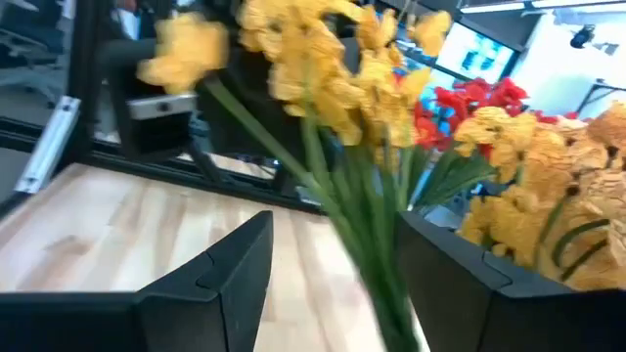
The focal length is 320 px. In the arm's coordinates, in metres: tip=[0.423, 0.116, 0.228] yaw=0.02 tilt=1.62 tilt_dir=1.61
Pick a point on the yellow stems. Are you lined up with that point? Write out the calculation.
Yellow stems: at (367, 196)
Where the gripper would land if lowered straight down: below the image
Gap right in the image ≈ 0.011 m
Gap up in the image ≈ 0.024 m
Image right, in the arm's axes = (cos(yaw), sin(yaw)) = (cos(0.02), sin(0.02)) = (1.000, 0.020)
Image up, in the arm's axes = (-sin(yaw), cos(yaw)) = (-0.020, 1.000)
Move = gap right * image right + gap up * image up = 0.011 * (1.000, 0.020) + 0.024 * (-0.020, 1.000) = (0.011, 0.024) m
New position = tip + move = (0.423, 0.116) + (0.011, 0.024) = (0.434, 0.140) m
Distance to move = sqrt(0.011^2 + 0.024^2) = 0.026 m
Lined up (within 0.02 m)? 0.026 >= 0.02, so no
